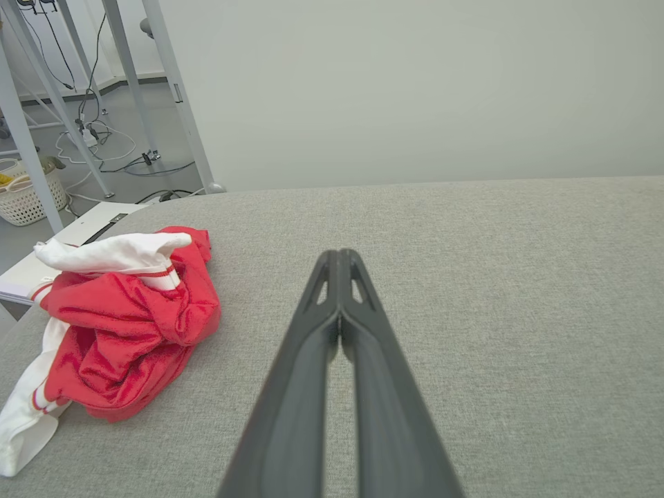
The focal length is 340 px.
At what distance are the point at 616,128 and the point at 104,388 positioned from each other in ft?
2.722

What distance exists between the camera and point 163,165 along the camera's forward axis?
1474 mm

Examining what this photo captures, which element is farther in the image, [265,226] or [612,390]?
[265,226]

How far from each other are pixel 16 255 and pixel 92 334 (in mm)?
1134

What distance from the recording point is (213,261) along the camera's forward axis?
0.347 meters

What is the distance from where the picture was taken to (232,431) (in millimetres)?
218

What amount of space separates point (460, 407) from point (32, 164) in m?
1.161

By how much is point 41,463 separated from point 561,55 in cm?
79.3

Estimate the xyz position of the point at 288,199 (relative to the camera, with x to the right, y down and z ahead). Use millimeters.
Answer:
(-57, -66, 445)

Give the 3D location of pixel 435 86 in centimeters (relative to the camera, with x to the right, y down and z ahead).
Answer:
(18.0, -28.5, 57.9)

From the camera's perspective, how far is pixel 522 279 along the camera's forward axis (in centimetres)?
29.3

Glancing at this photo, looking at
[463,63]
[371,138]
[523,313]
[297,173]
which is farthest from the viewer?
[297,173]

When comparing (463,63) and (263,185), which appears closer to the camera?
(463,63)

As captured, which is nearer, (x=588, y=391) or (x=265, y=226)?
(x=588, y=391)

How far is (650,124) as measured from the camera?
0.589m

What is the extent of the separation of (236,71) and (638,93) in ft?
2.302

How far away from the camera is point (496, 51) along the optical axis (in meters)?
0.537

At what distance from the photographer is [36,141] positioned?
1830 mm

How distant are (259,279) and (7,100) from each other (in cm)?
94.9

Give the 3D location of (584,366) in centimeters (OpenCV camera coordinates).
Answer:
(17.2, 8.0, 23.1)

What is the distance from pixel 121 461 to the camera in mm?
209

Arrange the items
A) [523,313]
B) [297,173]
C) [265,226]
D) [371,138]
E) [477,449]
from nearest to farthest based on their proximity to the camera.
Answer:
[477,449]
[523,313]
[265,226]
[371,138]
[297,173]

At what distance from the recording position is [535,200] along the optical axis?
1.311 feet
